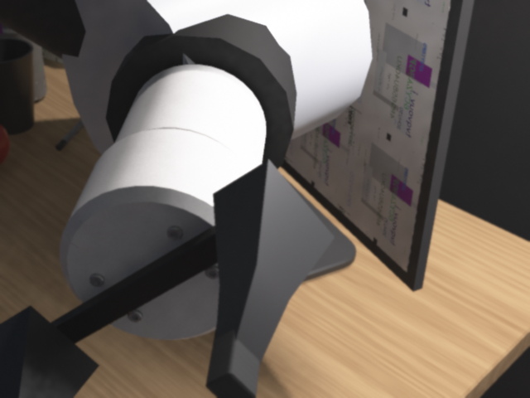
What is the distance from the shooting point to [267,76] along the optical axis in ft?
1.068

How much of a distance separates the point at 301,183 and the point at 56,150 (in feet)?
1.279

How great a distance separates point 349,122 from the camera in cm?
55.1

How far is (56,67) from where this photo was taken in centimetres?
110.4

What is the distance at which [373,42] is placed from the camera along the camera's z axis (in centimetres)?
50.1

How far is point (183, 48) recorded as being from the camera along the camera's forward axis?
0.321 m

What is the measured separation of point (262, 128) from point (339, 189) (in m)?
0.268

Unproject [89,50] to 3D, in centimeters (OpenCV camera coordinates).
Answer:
(-8.4, -7.1, 37.3)

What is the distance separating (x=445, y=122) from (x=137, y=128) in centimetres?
23.6

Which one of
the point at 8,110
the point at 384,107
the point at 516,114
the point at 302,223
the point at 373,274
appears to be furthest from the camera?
the point at 516,114

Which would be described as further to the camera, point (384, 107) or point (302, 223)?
point (384, 107)

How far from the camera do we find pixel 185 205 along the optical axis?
9.45 inches

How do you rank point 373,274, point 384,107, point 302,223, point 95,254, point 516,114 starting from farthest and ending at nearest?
point 516,114 → point 373,274 → point 384,107 → point 95,254 → point 302,223

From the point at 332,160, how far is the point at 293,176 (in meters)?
0.070

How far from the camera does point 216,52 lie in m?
0.321

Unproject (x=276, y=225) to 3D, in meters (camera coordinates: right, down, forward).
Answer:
(0.003, 0.007, 0.213)

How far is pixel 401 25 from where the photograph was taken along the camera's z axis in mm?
472

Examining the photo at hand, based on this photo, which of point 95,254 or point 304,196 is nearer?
point 95,254

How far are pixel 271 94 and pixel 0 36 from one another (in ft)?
2.362

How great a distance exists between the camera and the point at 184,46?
12.62 inches

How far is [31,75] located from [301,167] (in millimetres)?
437

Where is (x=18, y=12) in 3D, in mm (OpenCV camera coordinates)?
(-119, -90, 380)
